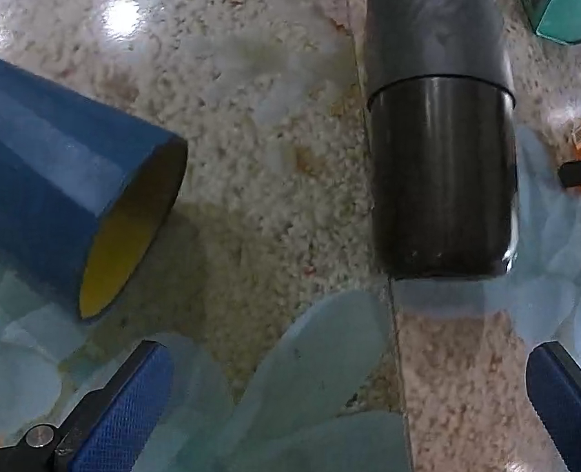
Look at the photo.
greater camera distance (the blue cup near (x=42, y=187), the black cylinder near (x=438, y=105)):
black cylinder
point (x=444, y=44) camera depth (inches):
6
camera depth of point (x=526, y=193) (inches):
10
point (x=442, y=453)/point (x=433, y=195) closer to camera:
point (x=433, y=195)
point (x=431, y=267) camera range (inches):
6
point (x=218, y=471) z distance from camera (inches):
7
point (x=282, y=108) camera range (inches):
8
